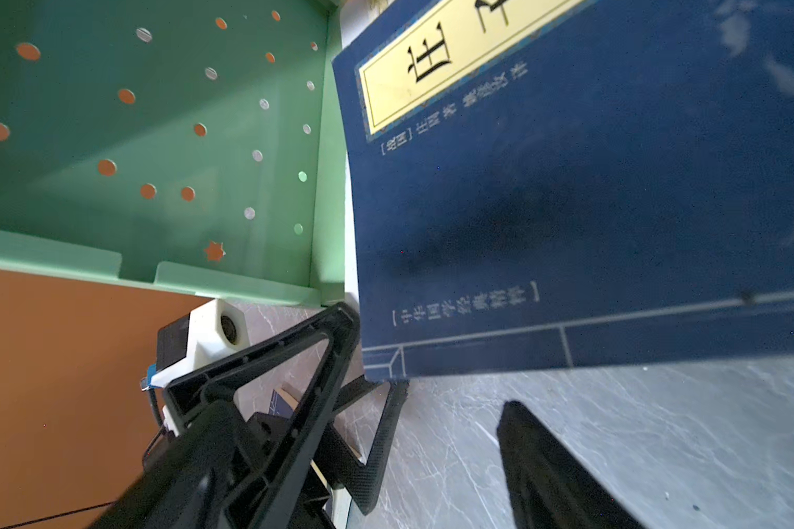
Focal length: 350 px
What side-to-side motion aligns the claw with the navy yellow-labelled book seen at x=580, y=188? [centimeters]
Something like 5 centimetres right.
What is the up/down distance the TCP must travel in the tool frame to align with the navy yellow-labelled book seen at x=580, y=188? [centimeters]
Should be 6 centimetres up.
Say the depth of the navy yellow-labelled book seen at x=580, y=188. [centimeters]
The depth is 9 centimetres.
